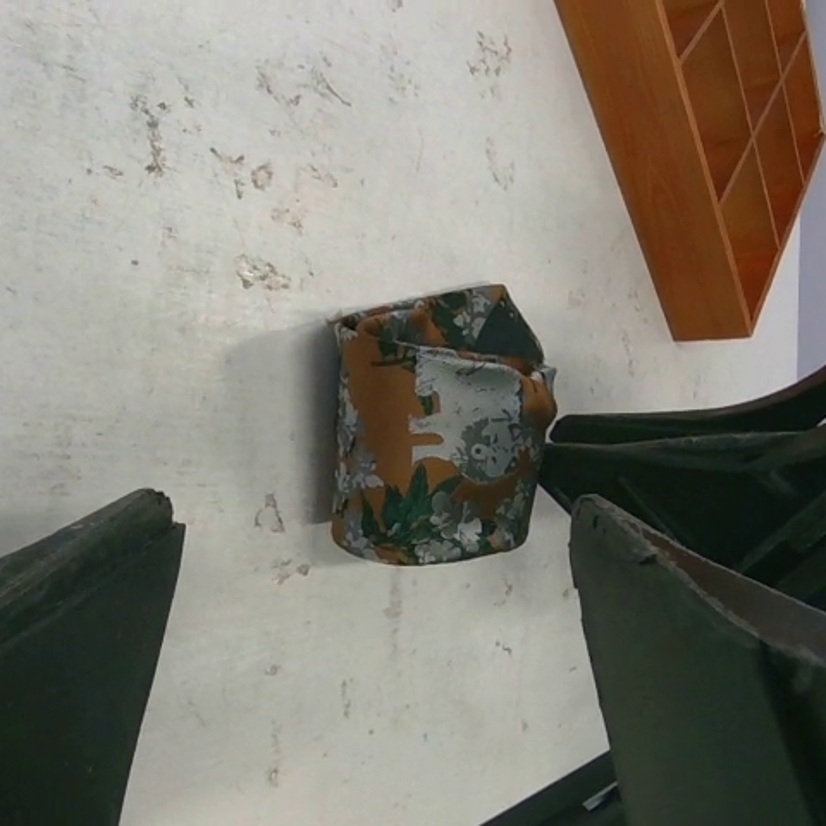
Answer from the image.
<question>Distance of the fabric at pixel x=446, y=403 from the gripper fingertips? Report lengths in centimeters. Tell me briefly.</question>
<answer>The fingertips are 8.7cm from the fabric.</answer>
